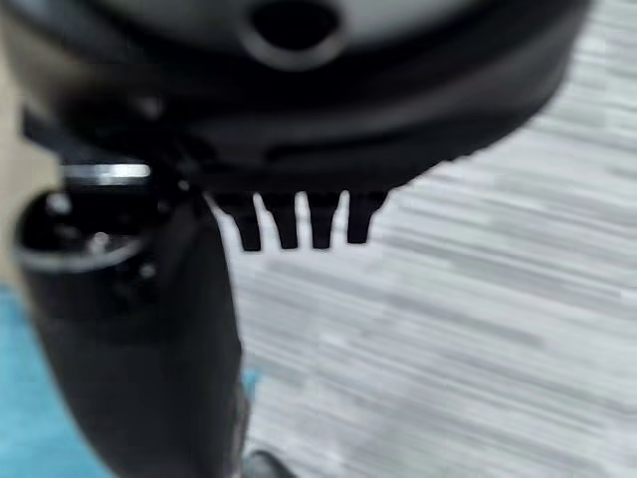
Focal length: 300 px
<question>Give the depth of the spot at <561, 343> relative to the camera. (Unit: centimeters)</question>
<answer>It's 57.3cm away.</answer>
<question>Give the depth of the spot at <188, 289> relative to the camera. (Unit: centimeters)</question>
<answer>It's 7.4cm away.</answer>
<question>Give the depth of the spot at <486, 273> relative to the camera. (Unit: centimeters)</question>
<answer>It's 63.6cm away.</answer>
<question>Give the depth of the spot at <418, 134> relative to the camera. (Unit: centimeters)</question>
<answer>It's 6.5cm away.</answer>
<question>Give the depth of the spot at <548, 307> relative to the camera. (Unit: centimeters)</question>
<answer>It's 60.0cm away.</answer>
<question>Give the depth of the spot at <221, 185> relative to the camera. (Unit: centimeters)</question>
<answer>It's 7.3cm away.</answer>
